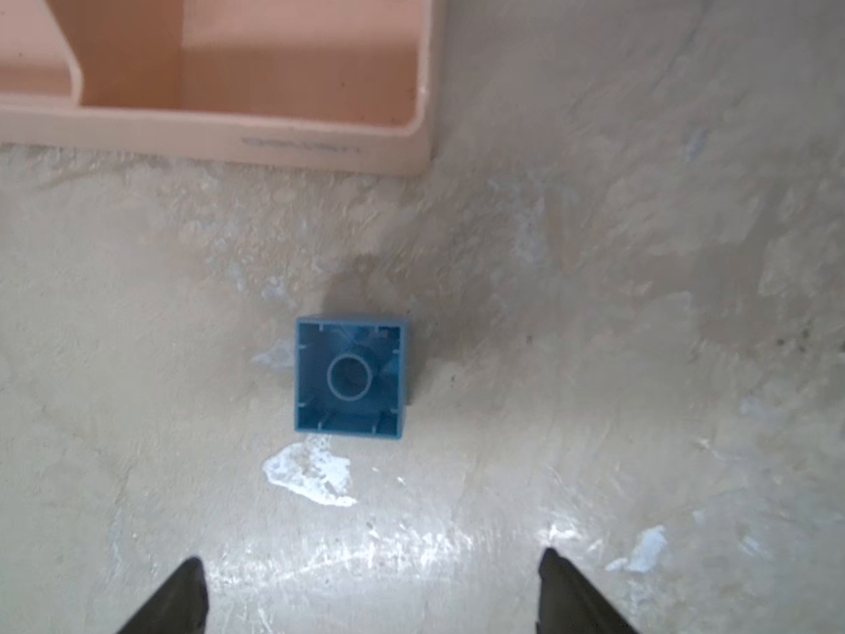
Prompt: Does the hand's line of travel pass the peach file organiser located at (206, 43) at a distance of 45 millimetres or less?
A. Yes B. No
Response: B

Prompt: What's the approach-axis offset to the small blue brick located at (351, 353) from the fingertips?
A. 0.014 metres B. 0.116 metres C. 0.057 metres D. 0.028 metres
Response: C

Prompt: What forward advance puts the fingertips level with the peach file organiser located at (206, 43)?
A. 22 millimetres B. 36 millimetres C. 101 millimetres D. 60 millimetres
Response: C

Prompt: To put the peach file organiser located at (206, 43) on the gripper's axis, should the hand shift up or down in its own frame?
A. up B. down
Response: A

